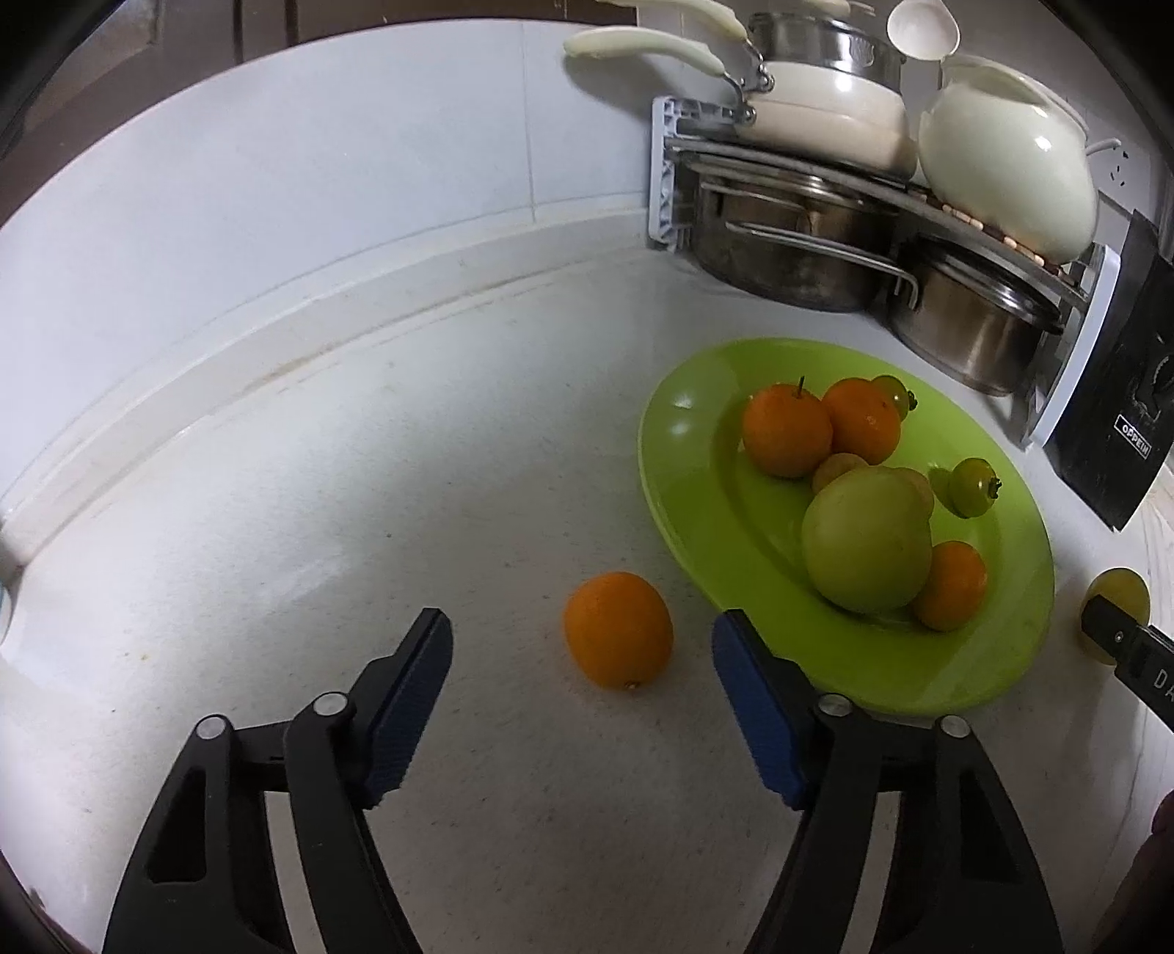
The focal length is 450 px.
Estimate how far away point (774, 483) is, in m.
0.183
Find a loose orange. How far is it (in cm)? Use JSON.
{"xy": [618, 630], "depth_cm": 11.8}
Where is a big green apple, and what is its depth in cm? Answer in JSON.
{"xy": [866, 540], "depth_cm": 11.7}
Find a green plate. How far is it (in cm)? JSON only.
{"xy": [683, 470], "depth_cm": 17.2}
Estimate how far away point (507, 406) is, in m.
0.232
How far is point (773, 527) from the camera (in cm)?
16.7
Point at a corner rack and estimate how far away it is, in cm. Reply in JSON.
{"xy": [665, 177], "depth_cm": 34.8}
